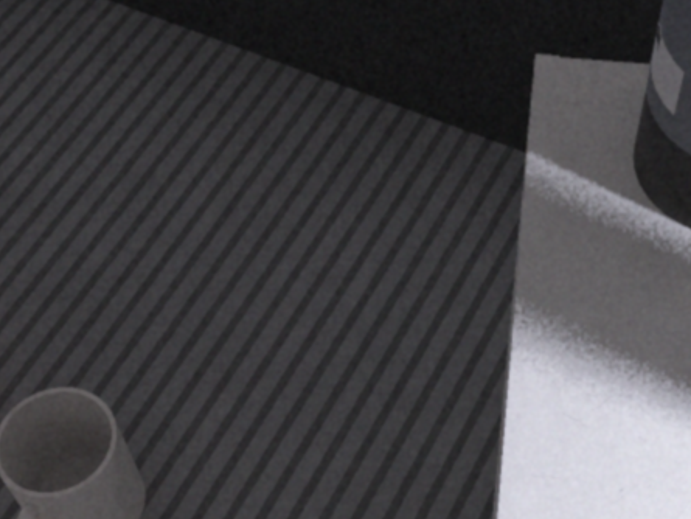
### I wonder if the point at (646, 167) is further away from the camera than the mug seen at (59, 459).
no

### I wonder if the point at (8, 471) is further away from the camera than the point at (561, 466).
yes

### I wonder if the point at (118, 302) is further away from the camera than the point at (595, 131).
yes

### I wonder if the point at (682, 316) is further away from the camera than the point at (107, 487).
no

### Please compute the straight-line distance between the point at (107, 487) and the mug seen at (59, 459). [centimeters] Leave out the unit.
9.0

